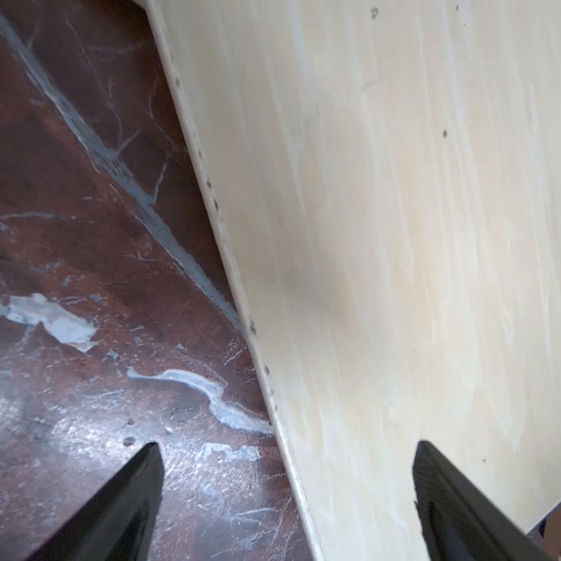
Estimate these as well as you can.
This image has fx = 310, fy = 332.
Projected onto the approach axis, the distance from the fingertips to the board near [428, 162] comes to 3.5 inches.
Measured sideways from the fingers, the position of the board near [428, 162] is 2.6 inches right.
The end-effector-frame vertical offset from the gripper line to the board near [428, 162] comes out to 2.7 inches up.
